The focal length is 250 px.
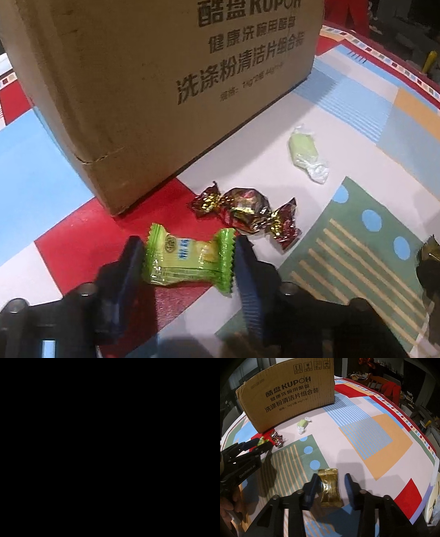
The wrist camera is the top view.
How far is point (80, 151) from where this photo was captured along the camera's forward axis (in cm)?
8.7

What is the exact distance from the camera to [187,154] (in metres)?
0.15

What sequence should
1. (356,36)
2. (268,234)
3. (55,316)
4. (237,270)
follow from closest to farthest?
1. (55,316)
2. (237,270)
3. (268,234)
4. (356,36)

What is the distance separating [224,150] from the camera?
0.17m

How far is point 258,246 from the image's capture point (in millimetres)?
130

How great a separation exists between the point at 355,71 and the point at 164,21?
0.29 m

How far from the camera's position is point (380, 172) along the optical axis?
0.554 ft

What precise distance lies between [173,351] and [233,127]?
0.14 m

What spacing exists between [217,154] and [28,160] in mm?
149

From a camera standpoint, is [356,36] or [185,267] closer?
[185,267]

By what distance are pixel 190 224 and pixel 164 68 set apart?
0.08m

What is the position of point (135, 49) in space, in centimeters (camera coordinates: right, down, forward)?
(-2.9, -4.7, 7.8)

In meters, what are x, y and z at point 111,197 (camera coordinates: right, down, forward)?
(-0.053, 0.009, 0.115)

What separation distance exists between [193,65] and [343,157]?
131mm

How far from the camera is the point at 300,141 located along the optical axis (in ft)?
0.54

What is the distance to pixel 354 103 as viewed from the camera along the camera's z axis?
0.733ft

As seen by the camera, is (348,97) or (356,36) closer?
(348,97)

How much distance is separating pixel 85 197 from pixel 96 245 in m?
0.04

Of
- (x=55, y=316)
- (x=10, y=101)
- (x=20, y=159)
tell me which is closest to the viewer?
(x=55, y=316)

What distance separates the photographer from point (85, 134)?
8.3 cm

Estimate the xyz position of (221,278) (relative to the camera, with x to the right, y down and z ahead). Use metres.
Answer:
(0.001, 0.045, 0.108)

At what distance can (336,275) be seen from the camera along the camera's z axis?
12.1 cm
